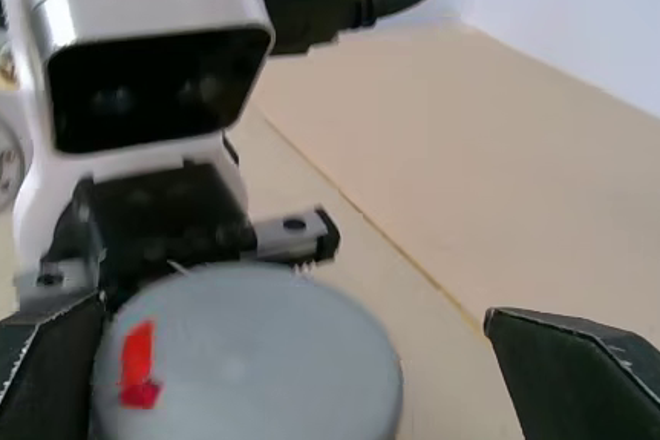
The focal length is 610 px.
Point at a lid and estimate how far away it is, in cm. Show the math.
Pixel: (248, 370)
Edge pixels: (93, 402), (398, 424)
Apparent size = √((398 - 93)² + (424 - 402)²) = 306 px
Real size ≈ 4.4 cm
Distance = focal length × real size / apparent size = 610 × 4.4 / 306 = 8.8 cm
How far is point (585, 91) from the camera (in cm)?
71.0
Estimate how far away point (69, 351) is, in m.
0.084
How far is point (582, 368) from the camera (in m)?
0.076
